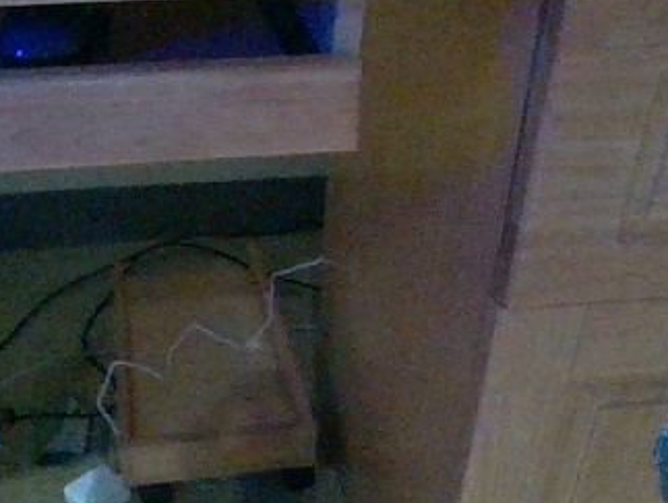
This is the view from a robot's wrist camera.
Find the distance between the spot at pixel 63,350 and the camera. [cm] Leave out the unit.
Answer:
117.1
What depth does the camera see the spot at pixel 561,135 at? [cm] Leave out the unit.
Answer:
47.5
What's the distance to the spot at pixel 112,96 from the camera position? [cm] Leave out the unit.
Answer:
37.9
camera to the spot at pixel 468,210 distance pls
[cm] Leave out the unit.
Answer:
57.0
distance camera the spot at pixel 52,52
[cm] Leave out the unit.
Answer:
38.5
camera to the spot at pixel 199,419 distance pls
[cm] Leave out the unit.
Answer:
96.1
